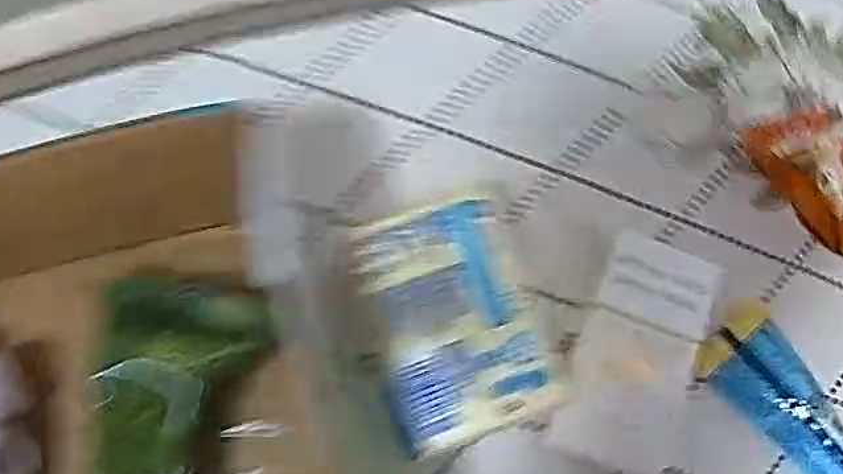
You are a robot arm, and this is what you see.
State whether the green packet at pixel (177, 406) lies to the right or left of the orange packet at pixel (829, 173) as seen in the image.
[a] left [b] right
[a]
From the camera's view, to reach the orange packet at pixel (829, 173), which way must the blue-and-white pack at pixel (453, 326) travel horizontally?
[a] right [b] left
[a]
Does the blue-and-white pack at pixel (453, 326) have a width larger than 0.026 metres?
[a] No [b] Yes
[b]
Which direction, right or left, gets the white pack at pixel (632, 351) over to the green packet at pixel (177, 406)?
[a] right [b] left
[b]
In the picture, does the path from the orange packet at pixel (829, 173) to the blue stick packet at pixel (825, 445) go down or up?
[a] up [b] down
[b]
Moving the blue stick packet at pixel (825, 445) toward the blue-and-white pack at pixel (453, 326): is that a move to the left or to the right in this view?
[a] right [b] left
[b]
